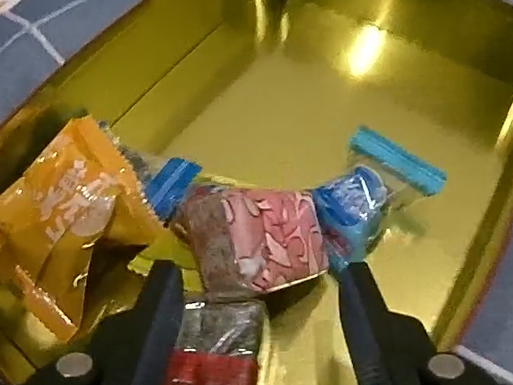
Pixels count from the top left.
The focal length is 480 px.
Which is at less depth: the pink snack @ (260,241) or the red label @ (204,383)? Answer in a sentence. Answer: Of the pink snack @ (260,241) and the red label @ (204,383), nearest the camera position is the red label.
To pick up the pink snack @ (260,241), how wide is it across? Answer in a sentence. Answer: The pink snack @ (260,241) has a width of 4.3 cm.
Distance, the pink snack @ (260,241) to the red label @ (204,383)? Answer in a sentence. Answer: A straight line from the pink snack @ (260,241) to the red label @ (204,383) would be 4.7 cm long.
